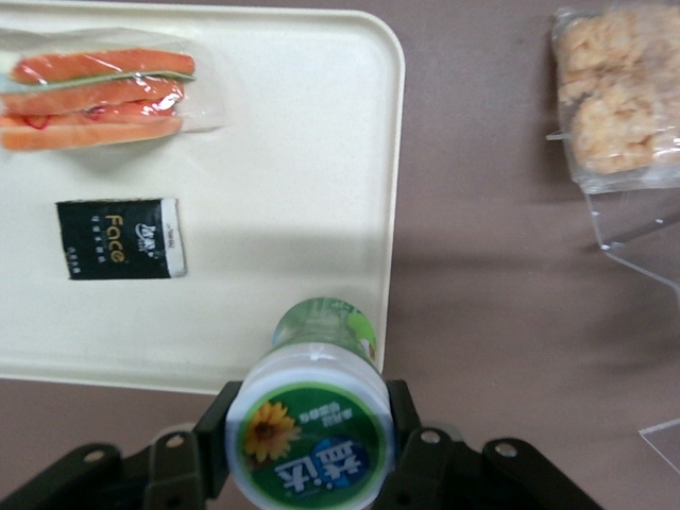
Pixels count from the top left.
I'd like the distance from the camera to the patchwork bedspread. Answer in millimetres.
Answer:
I can't see the patchwork bedspread here.
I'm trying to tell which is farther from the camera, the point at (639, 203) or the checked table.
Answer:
The camera can't see the checked table from here.
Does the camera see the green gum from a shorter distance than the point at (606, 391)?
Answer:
yes
